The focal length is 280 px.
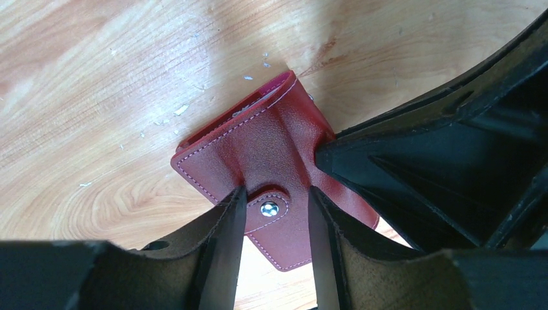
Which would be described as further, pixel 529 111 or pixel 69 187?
pixel 69 187

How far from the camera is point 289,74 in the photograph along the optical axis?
0.129m

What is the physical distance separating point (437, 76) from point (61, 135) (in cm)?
19.7

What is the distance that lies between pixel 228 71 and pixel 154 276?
4.19 inches

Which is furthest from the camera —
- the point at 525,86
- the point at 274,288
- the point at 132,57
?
the point at 274,288

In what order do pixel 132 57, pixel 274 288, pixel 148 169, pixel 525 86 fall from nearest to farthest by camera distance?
pixel 525 86
pixel 132 57
pixel 148 169
pixel 274 288

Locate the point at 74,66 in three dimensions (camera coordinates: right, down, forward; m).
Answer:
(-0.094, -0.042, 0.127)

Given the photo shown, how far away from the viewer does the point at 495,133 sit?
0.237 feet

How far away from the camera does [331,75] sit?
13.6 cm

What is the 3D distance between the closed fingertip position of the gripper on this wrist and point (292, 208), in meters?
0.015

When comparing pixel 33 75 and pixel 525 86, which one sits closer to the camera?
pixel 525 86

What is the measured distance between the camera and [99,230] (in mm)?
185

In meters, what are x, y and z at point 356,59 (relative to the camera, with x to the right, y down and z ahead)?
(0.037, -0.047, 0.133)

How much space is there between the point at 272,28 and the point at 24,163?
0.154 metres

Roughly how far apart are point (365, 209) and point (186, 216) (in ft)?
0.370

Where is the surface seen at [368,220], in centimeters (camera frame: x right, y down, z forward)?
(5.3, 3.7, 16.6)

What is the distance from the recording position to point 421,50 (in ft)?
0.433

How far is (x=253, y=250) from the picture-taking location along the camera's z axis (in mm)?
204

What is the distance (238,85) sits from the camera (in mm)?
137

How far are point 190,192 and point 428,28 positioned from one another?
0.154m

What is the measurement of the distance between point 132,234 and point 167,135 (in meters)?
0.085

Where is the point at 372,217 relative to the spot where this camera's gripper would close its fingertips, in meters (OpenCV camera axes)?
(0.057, 0.019, 0.017)

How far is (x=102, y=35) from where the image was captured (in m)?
0.121

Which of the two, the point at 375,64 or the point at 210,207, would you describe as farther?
the point at 210,207

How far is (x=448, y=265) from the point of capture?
0.032 meters

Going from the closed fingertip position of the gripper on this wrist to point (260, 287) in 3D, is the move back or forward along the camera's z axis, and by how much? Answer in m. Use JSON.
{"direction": "forward", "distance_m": 0.081}

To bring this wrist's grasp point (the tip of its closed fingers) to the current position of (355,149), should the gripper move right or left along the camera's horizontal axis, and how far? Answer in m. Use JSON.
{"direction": "right", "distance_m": 0.033}
